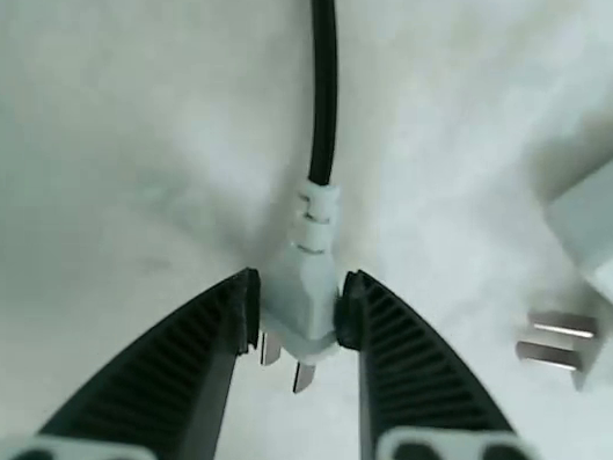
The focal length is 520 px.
The white two-prong plug at [303, 290] has a depth from the camera of 11.5 centimetres.
The range from the camera to the spot at pixel [364, 168] is 10.8 centimetres.
In the depth comparison of the spot at pixel [70, 12] and the spot at pixel [321, 292], the closer one is the spot at pixel [70, 12].
In camera coordinates, the white table at [52, 122] has a depth of 10.2 centimetres.
The camera is separated from the spot at pixel [148, 158] by 10.7 centimetres.
Relative to the camera, the spot at pixel [551, 52] sits at a depth of 9.4 centimetres.
The camera sees the spot at pixel [415, 218] at a depth of 11.6 centimetres.
The Euclidean distance from the white table at [52, 122] to the spot at pixel [551, 52] measures 9.4 centimetres.
